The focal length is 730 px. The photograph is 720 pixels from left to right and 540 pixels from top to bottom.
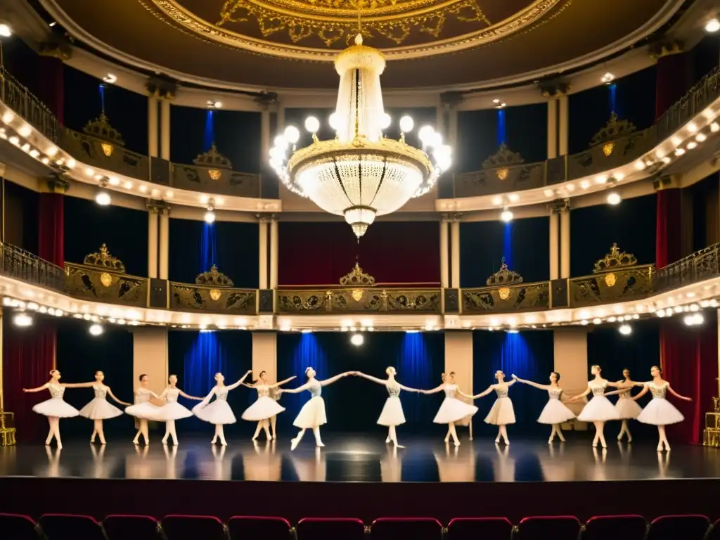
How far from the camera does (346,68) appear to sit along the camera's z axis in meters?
10.9

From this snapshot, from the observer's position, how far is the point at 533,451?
13547mm

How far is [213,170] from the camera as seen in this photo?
62.9 ft

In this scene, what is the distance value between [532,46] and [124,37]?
30.5 feet

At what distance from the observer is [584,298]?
17.3 m

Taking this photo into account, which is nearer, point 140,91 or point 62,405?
point 62,405

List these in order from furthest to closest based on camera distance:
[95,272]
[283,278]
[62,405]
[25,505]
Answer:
[283,278] → [95,272] → [62,405] → [25,505]

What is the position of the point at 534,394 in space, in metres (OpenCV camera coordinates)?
(4.64, 3.32, 19.44)

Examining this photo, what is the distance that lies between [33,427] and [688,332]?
13.8m

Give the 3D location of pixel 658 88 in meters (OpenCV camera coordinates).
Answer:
(6.59, -4.01, 16.14)

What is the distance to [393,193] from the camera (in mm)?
10531

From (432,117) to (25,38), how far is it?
1011 cm

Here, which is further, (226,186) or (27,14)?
(226,186)

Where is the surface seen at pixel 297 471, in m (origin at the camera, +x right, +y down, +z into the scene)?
(-0.90, 2.93, 10.63)

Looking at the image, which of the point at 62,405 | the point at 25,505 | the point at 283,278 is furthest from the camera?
the point at 283,278

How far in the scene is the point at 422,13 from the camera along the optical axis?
49.1 ft

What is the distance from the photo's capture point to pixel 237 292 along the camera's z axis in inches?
744

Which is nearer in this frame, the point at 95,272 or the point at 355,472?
the point at 355,472

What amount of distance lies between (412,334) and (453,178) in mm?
4372

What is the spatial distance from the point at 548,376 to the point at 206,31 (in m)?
12.0

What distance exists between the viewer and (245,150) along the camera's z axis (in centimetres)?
2009

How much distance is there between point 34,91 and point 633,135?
1341cm

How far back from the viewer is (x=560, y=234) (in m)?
18.6
